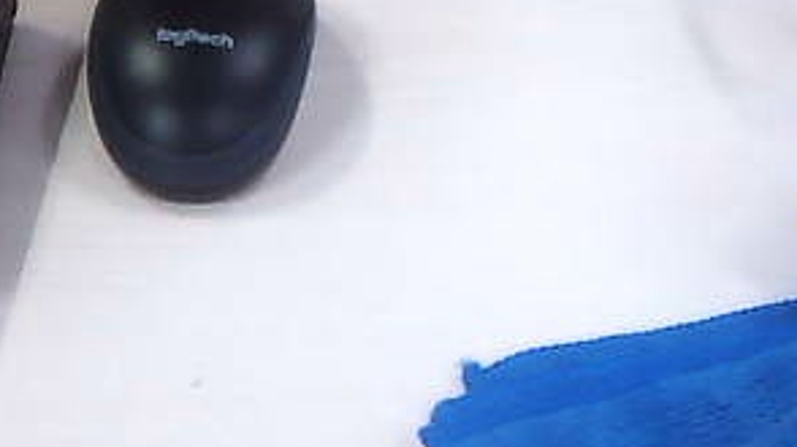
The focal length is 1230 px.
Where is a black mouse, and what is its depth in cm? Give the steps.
Position in the image: (201, 50)
Endpoints: (88, 78), (304, 78)
Size in the image = 304 - 88 = 216 px
Real size: about 5.7 cm
Distance from the camera = focal length * real size / size in the image = 1230 * 5.7 / 216 = 32.5 cm
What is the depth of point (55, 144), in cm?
34.0
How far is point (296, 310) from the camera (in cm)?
30.0
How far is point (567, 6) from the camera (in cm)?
43.6
